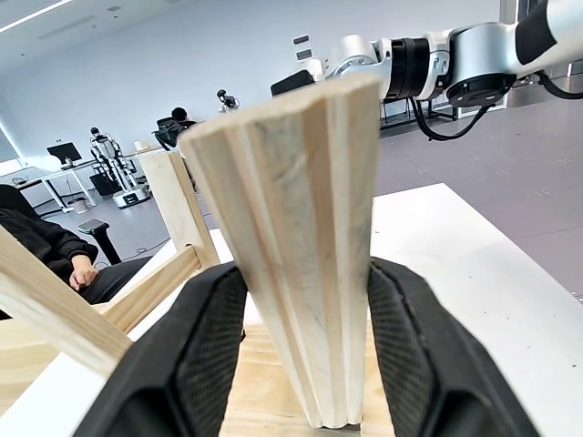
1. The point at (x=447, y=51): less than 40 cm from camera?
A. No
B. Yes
B. Yes
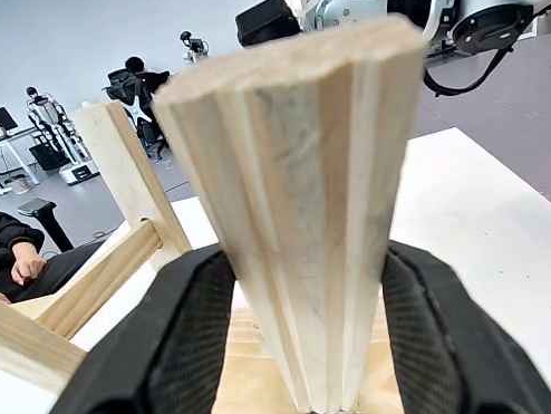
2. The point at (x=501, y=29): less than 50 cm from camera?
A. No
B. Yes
B. Yes
